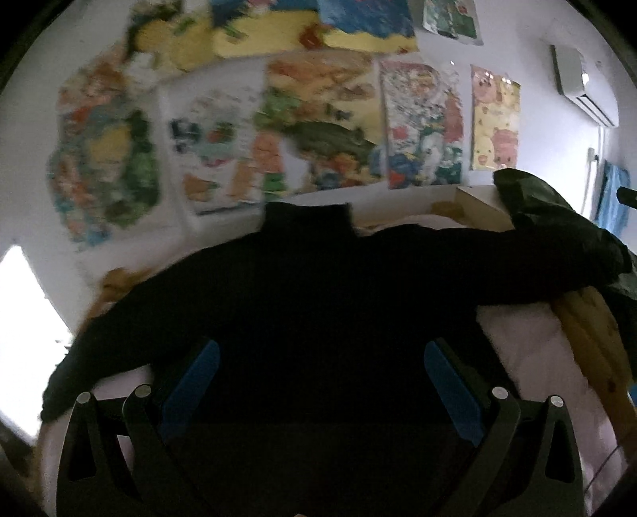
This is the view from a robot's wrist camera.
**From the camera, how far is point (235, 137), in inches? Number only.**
20

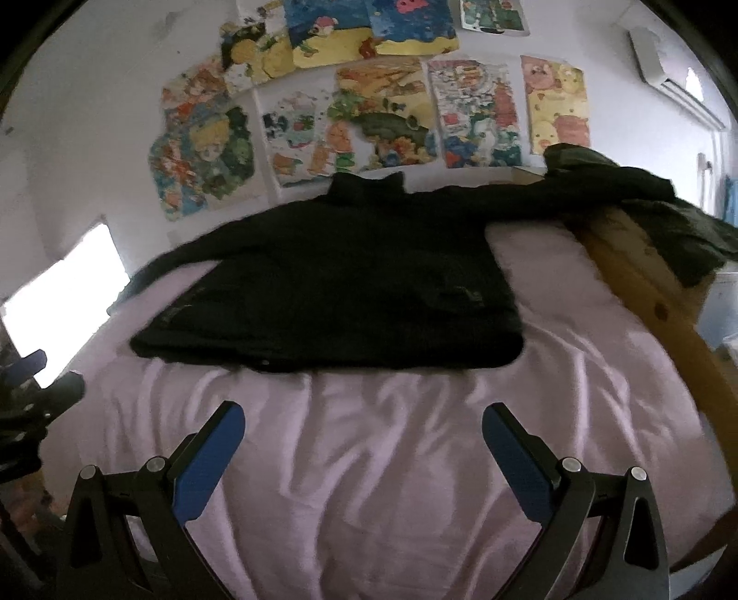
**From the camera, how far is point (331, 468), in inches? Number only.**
7

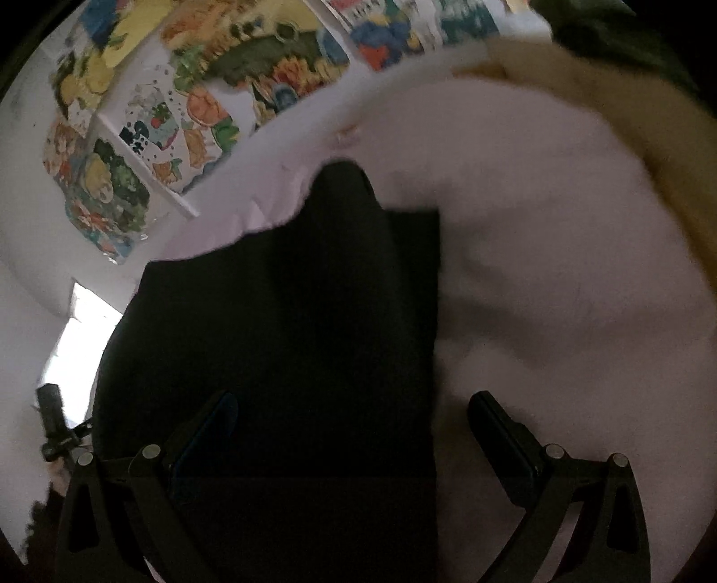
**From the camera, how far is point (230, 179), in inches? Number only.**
21

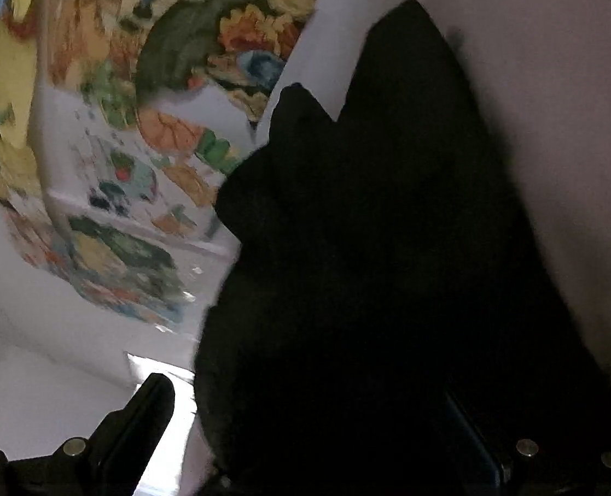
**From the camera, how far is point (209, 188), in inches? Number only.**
20

